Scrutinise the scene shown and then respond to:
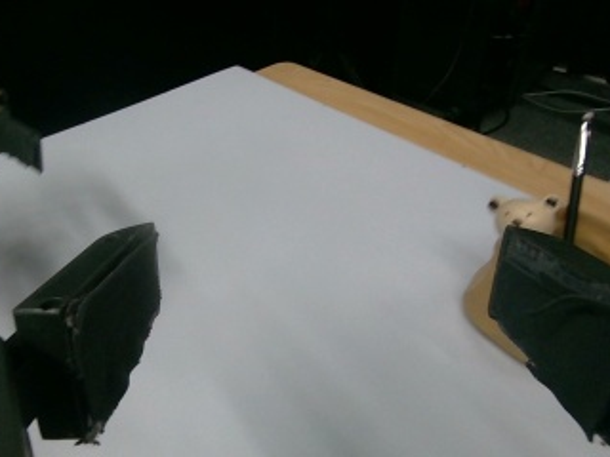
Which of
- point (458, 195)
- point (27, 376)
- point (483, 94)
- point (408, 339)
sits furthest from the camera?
point (483, 94)

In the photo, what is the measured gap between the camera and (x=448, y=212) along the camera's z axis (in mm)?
369

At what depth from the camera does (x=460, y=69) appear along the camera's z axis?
1493mm

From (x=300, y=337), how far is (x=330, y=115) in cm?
31.2

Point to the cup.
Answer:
(485, 292)

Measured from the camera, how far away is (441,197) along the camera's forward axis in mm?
385

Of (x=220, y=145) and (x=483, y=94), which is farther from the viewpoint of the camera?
(x=483, y=94)

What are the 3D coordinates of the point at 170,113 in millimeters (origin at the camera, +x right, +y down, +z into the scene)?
(-177, -152, 536)

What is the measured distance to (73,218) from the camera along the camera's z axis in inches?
15.20

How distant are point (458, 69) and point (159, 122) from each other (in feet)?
4.257

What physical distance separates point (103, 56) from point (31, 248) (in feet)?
2.717

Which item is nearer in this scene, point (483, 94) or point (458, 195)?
point (458, 195)

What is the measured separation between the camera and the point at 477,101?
1587 mm

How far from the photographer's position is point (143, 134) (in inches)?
19.61

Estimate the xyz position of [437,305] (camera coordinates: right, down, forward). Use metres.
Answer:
(0.093, 0.055, 0.298)

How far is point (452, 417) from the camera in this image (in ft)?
0.789

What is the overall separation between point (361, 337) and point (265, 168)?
21.7 centimetres

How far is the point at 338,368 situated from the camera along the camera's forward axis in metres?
0.265
